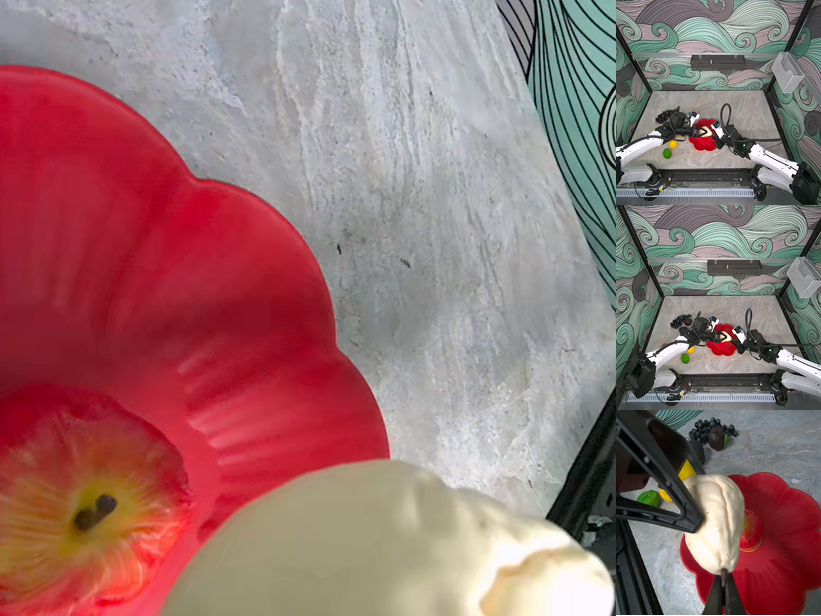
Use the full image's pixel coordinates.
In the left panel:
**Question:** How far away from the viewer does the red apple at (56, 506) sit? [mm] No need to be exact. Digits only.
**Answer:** 146

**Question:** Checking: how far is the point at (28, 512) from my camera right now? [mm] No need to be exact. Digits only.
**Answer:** 143

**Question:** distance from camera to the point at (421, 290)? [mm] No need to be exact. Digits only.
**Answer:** 376

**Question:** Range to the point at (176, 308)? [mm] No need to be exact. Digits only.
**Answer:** 246

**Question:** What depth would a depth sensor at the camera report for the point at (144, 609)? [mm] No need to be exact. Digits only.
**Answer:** 214

